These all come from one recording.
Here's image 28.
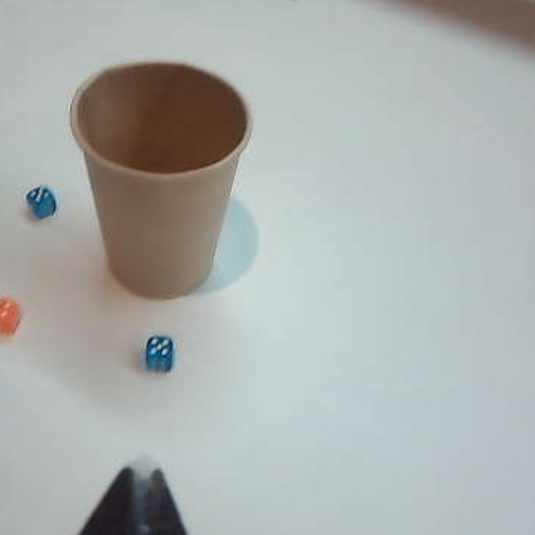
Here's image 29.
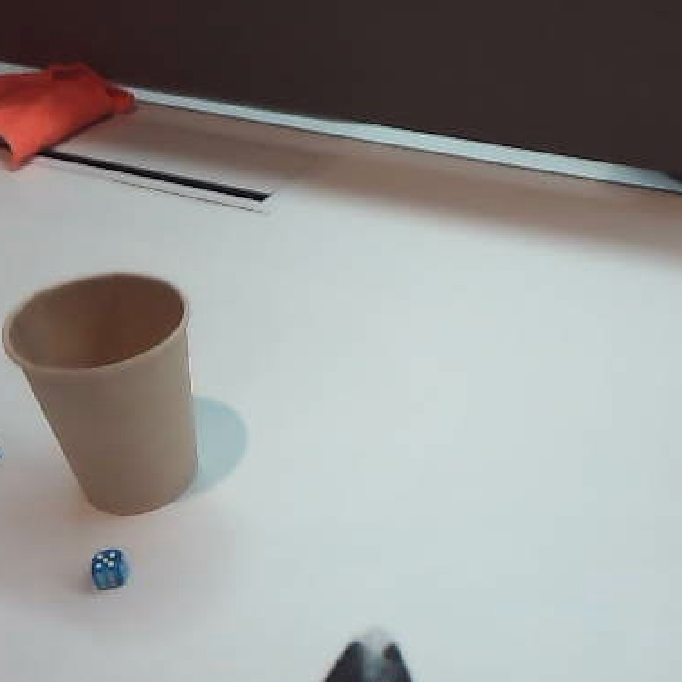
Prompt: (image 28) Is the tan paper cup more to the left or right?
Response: left

